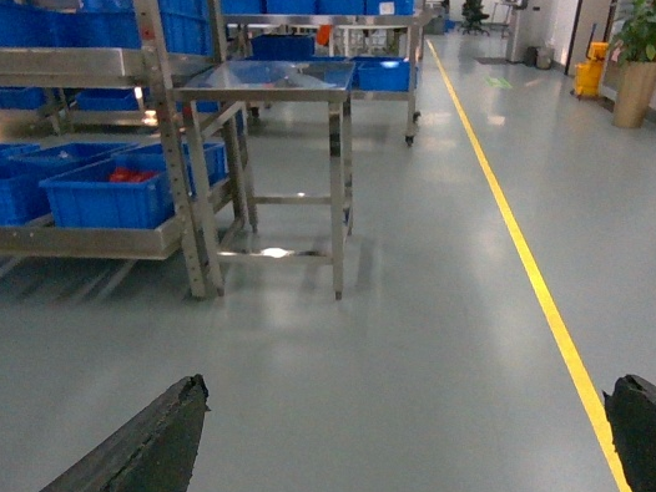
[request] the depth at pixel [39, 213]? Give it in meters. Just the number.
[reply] 1.877
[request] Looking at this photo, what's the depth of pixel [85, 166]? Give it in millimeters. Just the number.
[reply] 1954
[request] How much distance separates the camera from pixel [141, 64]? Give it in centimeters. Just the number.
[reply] 153.1
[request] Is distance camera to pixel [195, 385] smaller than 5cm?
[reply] No.
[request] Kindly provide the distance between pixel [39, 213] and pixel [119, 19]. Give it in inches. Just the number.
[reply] 29.5
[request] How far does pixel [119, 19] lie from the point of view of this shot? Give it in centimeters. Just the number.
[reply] 185.7
